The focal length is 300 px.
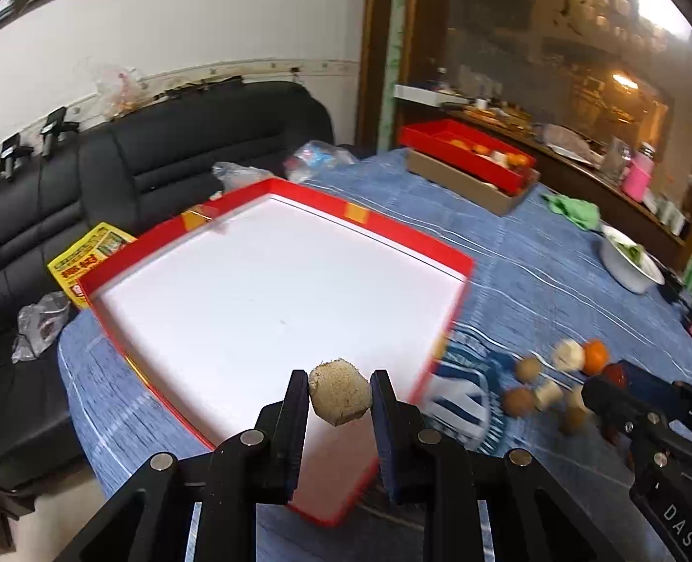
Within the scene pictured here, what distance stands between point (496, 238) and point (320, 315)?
0.919 feet

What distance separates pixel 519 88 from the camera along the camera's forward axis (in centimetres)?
83.3

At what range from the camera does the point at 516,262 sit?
1.095 ft

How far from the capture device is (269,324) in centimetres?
21.4

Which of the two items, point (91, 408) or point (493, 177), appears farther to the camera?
point (493, 177)

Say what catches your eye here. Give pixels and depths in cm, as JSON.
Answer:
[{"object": "black sofa", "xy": [136, 161], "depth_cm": 77.5}, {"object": "white floor", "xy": [253, 299], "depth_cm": 23.1}, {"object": "rough beige ball-shaped fruit", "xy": [340, 399], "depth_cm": 10.8}]

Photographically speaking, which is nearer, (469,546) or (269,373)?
(469,546)

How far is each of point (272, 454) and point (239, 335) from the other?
0.146 metres

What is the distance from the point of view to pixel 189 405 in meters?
0.156

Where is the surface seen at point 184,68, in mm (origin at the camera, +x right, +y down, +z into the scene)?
(-640, -896, 873)

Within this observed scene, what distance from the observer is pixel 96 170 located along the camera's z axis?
0.684 metres

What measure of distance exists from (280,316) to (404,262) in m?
0.140

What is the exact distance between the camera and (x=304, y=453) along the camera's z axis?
14.9 centimetres

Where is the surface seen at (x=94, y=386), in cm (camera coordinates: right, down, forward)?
(-17.7, 7.1, 14.6)

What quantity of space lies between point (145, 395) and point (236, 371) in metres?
0.066

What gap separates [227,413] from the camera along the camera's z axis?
0.518 ft

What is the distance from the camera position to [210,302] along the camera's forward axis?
0.220 m
